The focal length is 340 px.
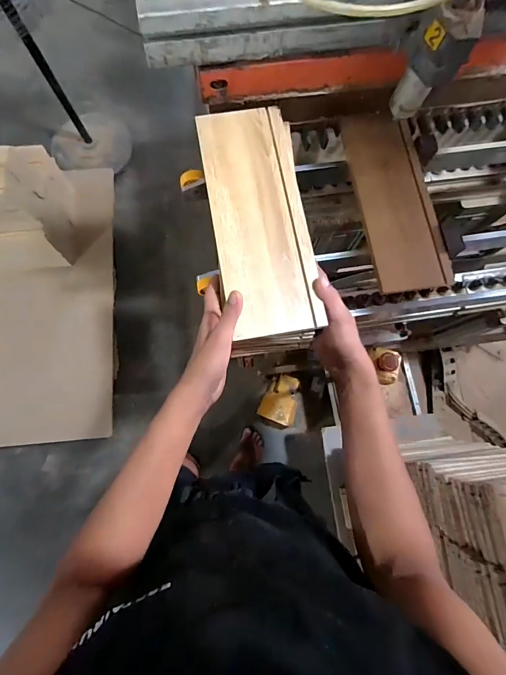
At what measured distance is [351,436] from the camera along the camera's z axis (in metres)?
0.43

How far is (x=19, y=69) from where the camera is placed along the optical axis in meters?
1.51

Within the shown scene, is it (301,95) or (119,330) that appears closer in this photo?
(301,95)

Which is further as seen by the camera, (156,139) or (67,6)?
(156,139)

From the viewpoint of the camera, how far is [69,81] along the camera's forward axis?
148.3 cm

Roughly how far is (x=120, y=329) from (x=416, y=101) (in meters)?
1.32

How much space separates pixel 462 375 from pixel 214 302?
1.51 meters

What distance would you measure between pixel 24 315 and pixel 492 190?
1569 millimetres

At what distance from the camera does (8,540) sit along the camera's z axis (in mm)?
1316

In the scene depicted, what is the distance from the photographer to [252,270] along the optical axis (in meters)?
0.42

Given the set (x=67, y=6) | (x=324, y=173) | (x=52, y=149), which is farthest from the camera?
(x=52, y=149)

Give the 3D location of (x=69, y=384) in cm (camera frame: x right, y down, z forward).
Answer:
(-77.5, 19.5, 141.4)

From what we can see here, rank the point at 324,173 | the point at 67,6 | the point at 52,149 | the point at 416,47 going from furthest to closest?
the point at 52,149 > the point at 67,6 > the point at 324,173 > the point at 416,47

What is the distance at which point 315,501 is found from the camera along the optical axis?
1.38m

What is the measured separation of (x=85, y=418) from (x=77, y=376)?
17.9cm

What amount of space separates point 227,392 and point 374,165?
3.582 feet

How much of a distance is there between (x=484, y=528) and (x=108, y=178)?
1678 millimetres

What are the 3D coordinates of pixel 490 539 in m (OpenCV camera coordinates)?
(0.372, 0.318, 0.555)

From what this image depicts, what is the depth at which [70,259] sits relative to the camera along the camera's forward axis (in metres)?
1.33

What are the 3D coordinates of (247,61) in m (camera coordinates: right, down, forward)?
(-0.008, -0.368, 0.444)

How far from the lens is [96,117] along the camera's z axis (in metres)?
1.59

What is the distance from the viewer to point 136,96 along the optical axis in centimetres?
162.7
